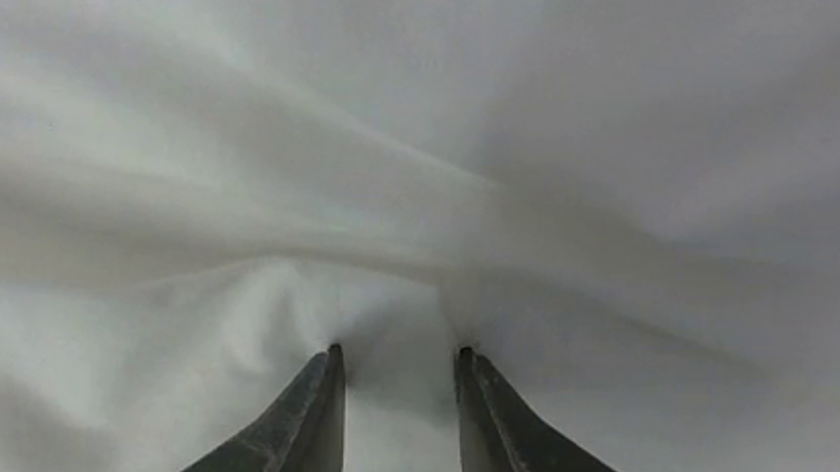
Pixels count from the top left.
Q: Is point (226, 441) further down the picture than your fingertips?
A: yes
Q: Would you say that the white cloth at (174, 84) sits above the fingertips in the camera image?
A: yes
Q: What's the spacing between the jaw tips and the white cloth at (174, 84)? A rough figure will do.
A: 7 centimeters
